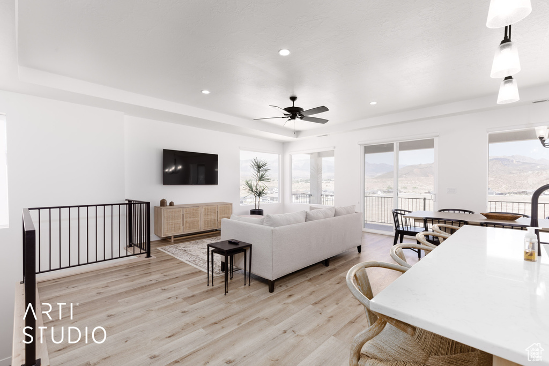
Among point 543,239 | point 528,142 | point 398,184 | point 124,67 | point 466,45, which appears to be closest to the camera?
point 543,239

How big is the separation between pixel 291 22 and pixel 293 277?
300 centimetres

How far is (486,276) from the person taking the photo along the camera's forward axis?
0.96 metres

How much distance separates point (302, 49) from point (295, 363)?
3.10 m

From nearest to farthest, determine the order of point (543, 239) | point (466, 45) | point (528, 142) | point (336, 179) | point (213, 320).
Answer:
point (543, 239), point (213, 320), point (466, 45), point (528, 142), point (336, 179)

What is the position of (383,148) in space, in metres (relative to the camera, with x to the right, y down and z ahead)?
(2.71, -0.87, 6.26)

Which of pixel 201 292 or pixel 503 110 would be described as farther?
pixel 503 110

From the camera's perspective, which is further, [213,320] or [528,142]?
[528,142]

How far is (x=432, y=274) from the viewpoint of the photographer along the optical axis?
0.99 metres

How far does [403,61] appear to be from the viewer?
3242mm

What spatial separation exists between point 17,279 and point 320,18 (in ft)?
18.6

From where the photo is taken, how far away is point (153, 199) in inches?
221

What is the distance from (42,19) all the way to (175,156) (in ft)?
11.6

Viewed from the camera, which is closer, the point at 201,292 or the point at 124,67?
the point at 201,292

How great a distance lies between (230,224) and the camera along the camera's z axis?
3508 millimetres

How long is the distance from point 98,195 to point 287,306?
4.09m

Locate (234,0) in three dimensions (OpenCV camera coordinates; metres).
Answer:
(-0.35, -1.59, 2.19)

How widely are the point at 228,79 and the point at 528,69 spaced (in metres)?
4.26

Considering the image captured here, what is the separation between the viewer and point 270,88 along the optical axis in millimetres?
4172

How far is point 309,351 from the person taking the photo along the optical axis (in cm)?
191

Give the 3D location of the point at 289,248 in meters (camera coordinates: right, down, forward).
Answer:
(0.18, 0.81, 3.10)

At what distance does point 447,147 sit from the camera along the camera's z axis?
525 centimetres

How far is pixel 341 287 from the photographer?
3041 mm
